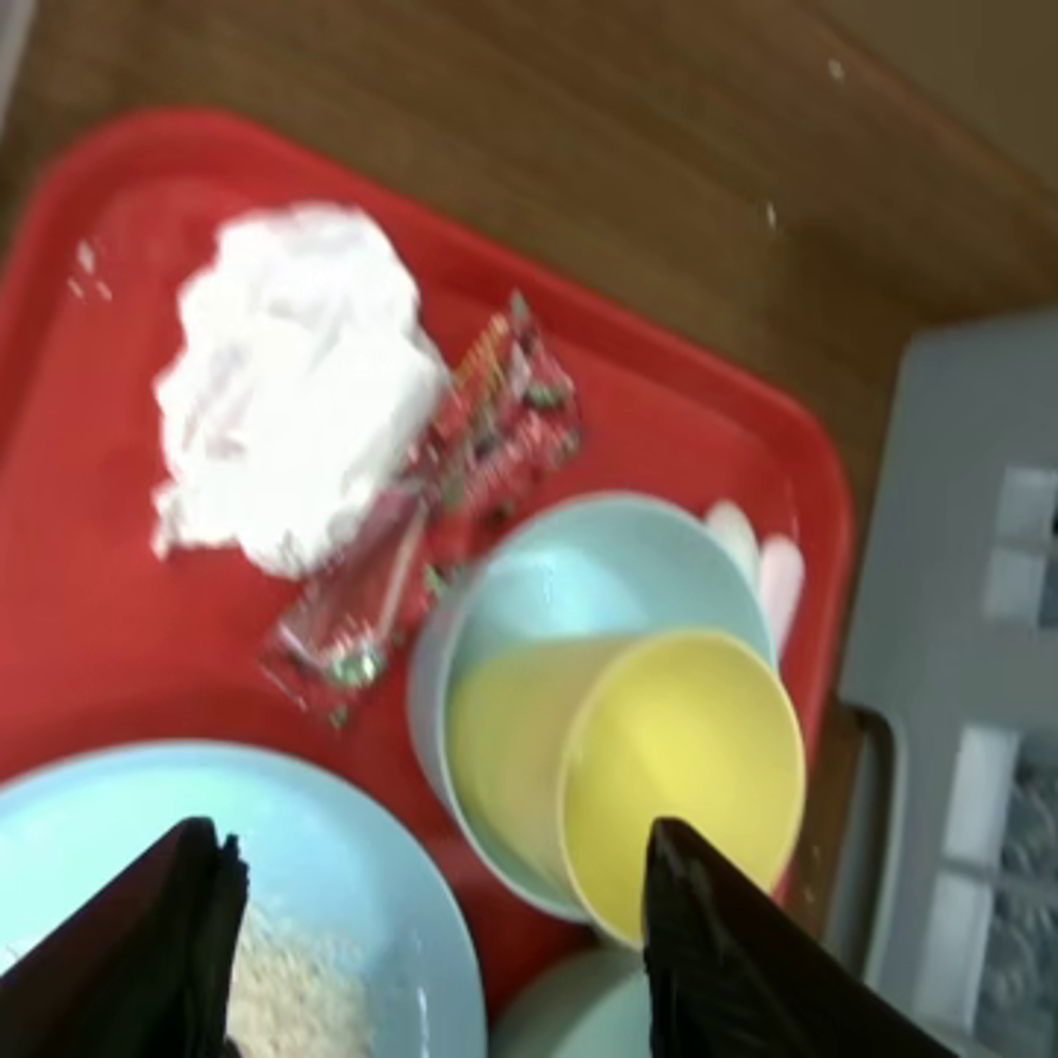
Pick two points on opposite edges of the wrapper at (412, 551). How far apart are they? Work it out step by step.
Physical span ≈ 13.4 cm
Opposite edges: (300, 706), (554, 357)
Apparent span = √((554 - 300)² + (706 - 357)²) = 432 px
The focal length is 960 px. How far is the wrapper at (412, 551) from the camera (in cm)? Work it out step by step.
Depth = focal length × physical span / apparent span = 960 × 13.4 / 432 = 29.8 cm
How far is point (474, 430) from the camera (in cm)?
28.8
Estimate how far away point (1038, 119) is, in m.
0.420
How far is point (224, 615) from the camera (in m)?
0.271
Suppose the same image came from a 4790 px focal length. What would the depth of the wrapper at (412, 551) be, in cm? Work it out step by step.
Depth = focal length × physical span / apparent span = 4790 × 13.4 / 432 = 148.6 cm
